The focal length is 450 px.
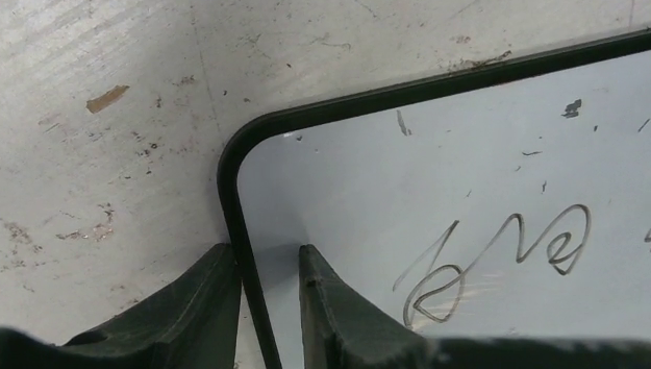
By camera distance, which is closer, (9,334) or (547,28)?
(9,334)

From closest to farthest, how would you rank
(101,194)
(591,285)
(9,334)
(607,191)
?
(9,334)
(101,194)
(607,191)
(591,285)

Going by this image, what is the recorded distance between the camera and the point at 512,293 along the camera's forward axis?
0.624 feet

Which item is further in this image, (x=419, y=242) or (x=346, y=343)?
(x=419, y=242)

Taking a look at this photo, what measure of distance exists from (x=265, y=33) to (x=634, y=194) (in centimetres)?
15.4

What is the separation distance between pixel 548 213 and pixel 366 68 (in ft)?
0.31

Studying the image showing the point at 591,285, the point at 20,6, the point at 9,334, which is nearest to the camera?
the point at 9,334

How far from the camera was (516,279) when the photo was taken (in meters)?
0.19

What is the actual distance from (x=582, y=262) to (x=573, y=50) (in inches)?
3.52

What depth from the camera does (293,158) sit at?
0.458ft

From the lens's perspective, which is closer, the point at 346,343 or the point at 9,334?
the point at 9,334

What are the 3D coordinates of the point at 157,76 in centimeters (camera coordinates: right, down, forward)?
(-4.5, -2.9, 11.9)

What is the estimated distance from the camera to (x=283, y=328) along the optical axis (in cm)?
16.8

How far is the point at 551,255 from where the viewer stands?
0.610 feet

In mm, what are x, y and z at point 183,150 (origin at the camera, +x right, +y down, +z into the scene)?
(-42, -10, 129)

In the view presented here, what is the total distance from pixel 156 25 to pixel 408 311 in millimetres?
135

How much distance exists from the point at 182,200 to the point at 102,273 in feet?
0.12

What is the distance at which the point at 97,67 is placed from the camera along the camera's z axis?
114mm

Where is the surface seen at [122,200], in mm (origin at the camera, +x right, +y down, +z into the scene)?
(-61, 5, 131)

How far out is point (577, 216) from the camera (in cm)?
18.0

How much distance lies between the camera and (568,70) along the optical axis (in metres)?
0.15

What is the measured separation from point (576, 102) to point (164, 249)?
144 mm

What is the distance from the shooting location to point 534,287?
7.55 inches
